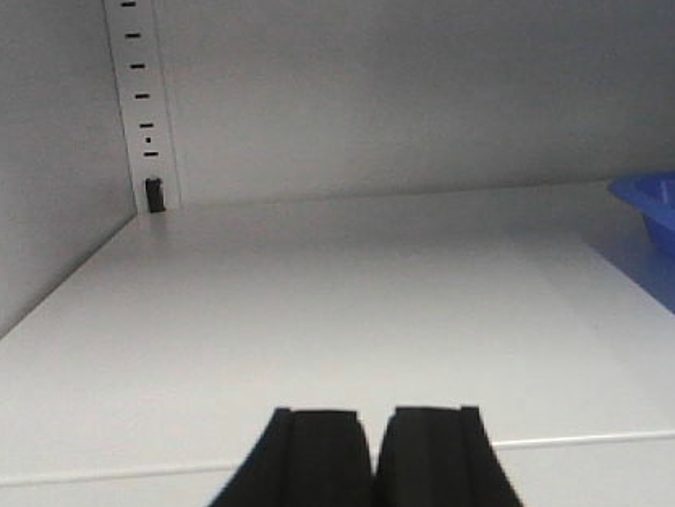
Tell me the distance from the viewpoint to the surface at (502, 452). (Unit: cm)
23.0
Tell me the distance from the viewpoint to the surface at (468, 282). (Unit: cm)
37.4
Tell me the distance from the viewpoint to the surface at (436, 34). (Unit: cm)
54.2
Tell me the distance from the viewpoint to the surface at (450, 138). (Unit: cm)
56.2
Tell me the distance from the viewpoint to the surface at (217, 399). (Unit: cm)
27.7
Tell me the distance from the viewpoint to the surface at (76, 97). (Unit: cm)
46.9
Distance, the surface at (450, 138) to the surface at (353, 112) (cm)?
7.1
